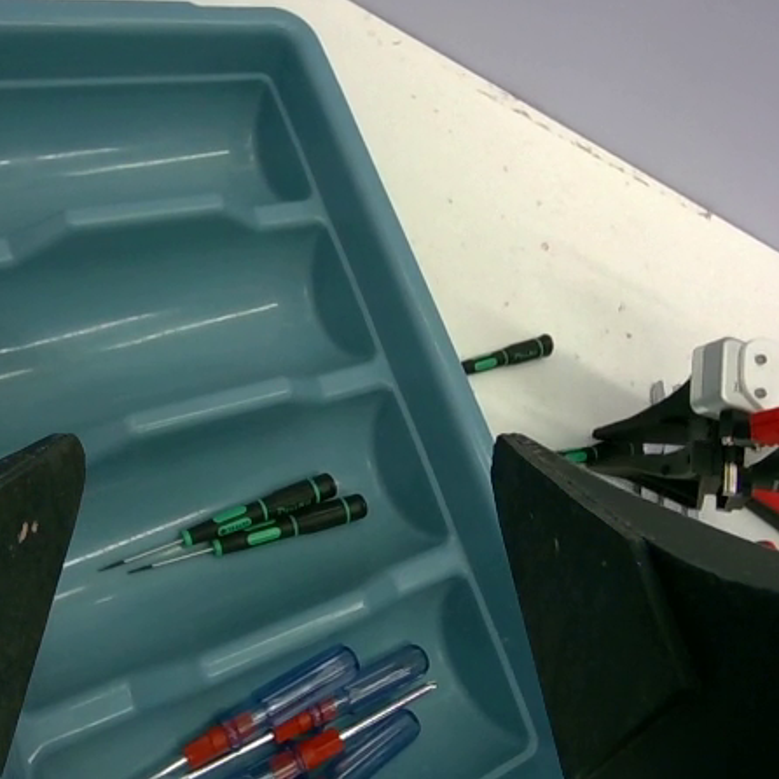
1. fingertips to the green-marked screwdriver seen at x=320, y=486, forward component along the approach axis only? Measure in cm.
Approx. 13 centimetres.
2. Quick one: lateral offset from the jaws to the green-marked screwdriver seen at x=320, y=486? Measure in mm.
Maybe 11 millimetres to the right.
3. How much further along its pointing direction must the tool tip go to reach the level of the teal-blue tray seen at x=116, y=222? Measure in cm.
The teal-blue tray seen at x=116, y=222: 22 centimetres.
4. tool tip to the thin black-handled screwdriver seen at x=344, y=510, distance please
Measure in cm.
roughly 28 centimetres
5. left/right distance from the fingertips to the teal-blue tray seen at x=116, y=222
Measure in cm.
Roughly 10 centimetres to the left.
